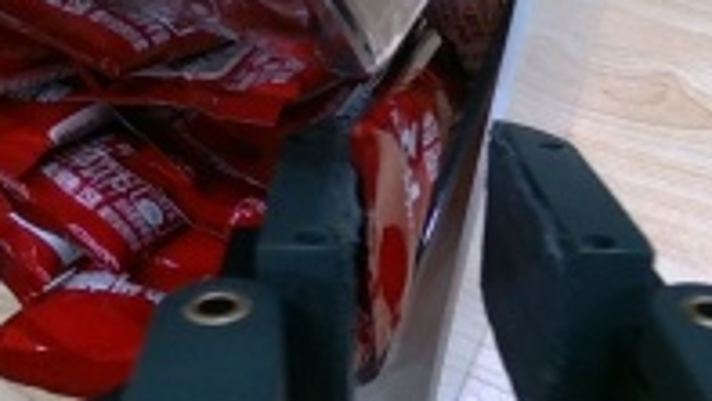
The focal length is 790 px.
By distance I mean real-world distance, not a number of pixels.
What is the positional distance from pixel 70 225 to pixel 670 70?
0.22m

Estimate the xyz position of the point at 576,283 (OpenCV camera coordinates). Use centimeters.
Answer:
(2.1, 0.8, 7.7)

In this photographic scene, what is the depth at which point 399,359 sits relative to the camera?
16.3cm

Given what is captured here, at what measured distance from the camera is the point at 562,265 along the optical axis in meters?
0.08

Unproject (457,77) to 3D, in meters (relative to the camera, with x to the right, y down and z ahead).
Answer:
(0.016, -0.019, 0.121)

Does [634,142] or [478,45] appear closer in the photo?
[478,45]

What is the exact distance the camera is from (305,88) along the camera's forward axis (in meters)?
0.09

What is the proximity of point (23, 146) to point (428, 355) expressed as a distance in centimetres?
8.5

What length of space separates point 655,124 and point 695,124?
0.01 meters

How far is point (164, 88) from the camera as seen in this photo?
0.10m

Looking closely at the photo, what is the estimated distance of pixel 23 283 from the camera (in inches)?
4.68

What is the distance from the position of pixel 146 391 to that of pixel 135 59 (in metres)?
0.04

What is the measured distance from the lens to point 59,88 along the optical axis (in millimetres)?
125

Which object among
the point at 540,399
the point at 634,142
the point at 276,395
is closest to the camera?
the point at 276,395

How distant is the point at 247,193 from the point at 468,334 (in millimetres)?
77

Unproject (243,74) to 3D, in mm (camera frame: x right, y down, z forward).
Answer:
(-14, -16, 99)

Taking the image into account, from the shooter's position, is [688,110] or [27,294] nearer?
[27,294]

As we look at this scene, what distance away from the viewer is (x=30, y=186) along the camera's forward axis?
0.380 ft

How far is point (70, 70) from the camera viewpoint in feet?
0.40

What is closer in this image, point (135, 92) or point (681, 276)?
point (135, 92)

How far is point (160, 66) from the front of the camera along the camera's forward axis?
9.9 cm

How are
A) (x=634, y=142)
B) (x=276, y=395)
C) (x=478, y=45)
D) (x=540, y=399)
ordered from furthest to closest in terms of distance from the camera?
(x=634, y=142), (x=478, y=45), (x=540, y=399), (x=276, y=395)
